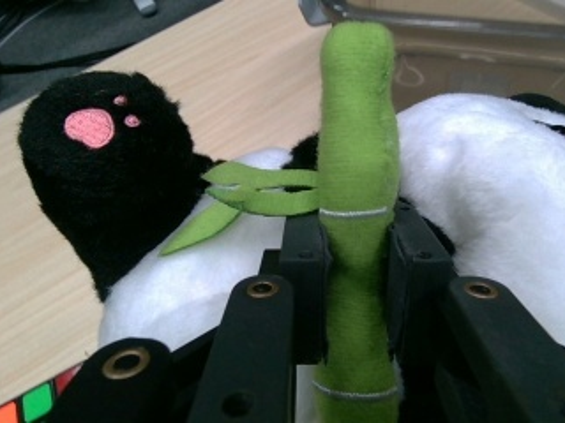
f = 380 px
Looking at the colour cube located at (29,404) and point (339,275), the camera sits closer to point (339,275).
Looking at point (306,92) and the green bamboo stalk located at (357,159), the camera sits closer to the green bamboo stalk located at (357,159).
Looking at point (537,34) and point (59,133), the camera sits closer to point (59,133).
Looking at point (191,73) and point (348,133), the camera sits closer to point (348,133).
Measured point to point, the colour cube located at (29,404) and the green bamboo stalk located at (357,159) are 22.7cm apart.
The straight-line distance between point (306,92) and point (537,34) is 21.1cm.
